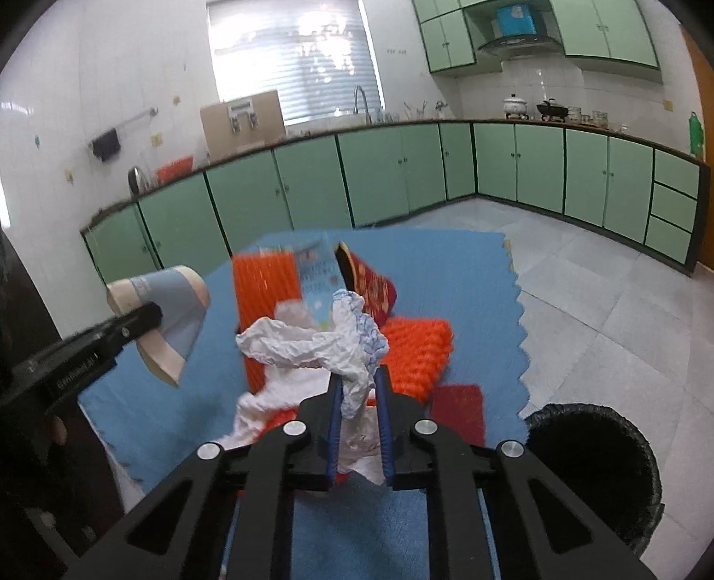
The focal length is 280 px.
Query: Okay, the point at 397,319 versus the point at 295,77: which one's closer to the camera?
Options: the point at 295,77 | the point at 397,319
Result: the point at 397,319
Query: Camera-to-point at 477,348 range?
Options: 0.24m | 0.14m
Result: 0.24m
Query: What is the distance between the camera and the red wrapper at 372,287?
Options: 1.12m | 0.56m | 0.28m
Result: 0.28m
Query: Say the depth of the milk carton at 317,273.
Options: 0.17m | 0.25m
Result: 0.25m
